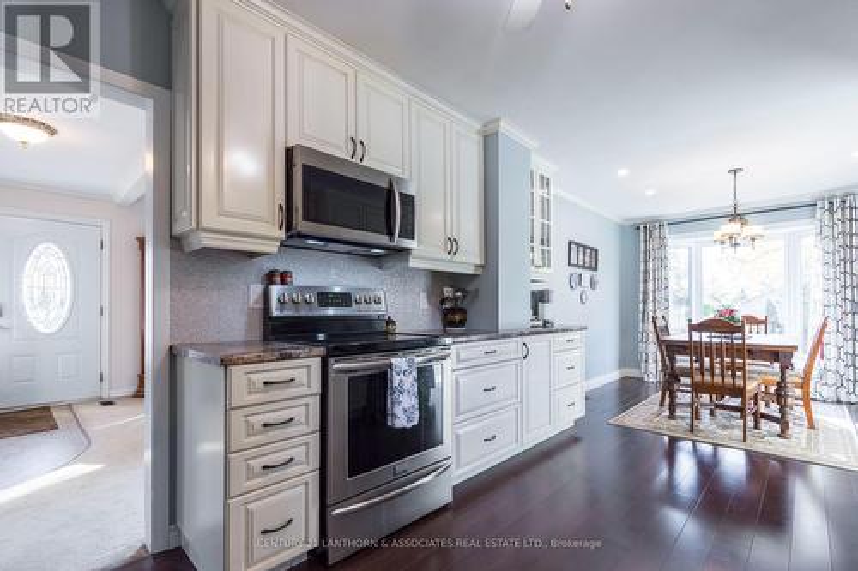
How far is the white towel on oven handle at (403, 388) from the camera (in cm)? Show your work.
Endpoints: (403, 356), (403, 428)
Real size ≈ 35.3 cm
Size in the image = 428 - 356 = 72 px
Focal length ≈ 420 px
Distance from the camera = focal length · real size / size in the image = 420 · 35.3 / 72 = 205.9 cm
